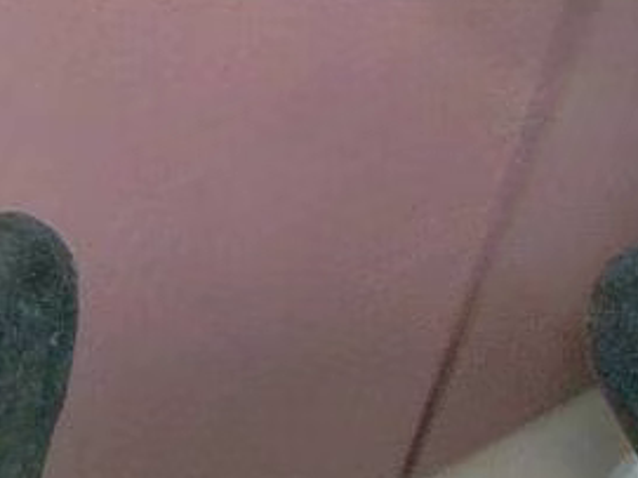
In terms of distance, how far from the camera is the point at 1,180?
13.28 inches

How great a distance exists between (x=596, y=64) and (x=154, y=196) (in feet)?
0.82

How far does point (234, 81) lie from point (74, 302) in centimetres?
27.5

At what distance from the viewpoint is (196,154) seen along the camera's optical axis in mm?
387

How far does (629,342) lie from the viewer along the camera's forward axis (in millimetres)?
98

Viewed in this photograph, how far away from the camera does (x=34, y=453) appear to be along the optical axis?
0.09 meters

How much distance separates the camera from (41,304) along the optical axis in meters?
0.09

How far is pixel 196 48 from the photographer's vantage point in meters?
0.35

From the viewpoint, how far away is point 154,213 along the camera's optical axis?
399mm

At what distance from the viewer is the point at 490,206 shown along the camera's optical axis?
0.56 m

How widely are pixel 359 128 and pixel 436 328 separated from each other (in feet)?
0.83

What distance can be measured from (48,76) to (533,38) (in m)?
0.24

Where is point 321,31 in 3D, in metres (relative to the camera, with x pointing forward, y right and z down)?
(0.376, 0.001, -0.083)

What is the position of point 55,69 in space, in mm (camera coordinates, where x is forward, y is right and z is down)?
(315, -90, -58)

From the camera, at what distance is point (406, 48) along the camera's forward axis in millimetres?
411

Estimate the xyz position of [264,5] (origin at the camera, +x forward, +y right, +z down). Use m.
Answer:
(0.348, -0.020, -0.087)
